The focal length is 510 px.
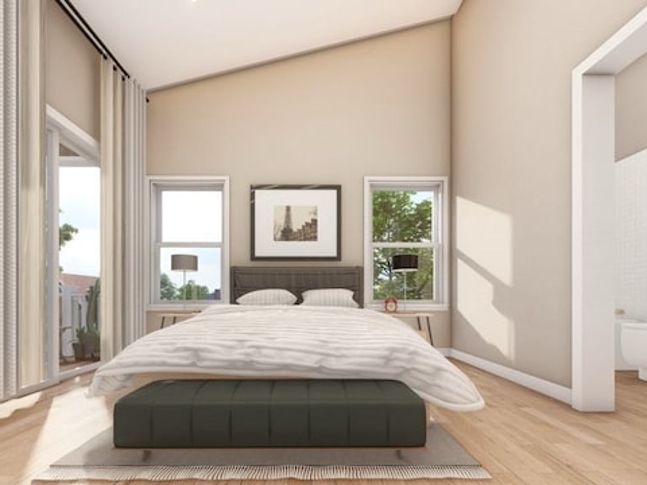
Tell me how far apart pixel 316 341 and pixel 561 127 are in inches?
91.7

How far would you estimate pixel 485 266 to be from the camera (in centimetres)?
479

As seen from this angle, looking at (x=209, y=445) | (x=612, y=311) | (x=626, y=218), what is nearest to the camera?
(x=209, y=445)

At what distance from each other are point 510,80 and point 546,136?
839 mm

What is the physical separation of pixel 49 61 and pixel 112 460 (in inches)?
125

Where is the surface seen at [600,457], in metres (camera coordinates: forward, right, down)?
(2.25, 1.20, 0.93)

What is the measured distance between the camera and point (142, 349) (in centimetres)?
234

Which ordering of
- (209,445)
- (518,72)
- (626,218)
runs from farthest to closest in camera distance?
(626,218) > (518,72) > (209,445)

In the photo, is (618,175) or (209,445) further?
(618,175)

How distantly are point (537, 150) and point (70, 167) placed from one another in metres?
3.88

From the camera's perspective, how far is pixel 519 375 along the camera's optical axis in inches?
156

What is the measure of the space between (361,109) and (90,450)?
14.7 ft

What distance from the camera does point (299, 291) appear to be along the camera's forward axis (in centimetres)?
536

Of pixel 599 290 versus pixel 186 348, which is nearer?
pixel 186 348

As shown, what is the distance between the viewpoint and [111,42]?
452cm

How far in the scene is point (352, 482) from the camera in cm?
190

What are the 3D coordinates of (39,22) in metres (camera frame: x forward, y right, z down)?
(3.55, -2.01, -1.56)

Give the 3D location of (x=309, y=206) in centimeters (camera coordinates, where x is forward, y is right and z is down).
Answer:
(557, -16, -39)

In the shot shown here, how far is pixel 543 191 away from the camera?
3688 millimetres

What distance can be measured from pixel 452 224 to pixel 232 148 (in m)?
2.58

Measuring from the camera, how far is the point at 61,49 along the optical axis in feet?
13.3

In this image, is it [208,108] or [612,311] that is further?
[208,108]

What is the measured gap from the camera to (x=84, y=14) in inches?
161
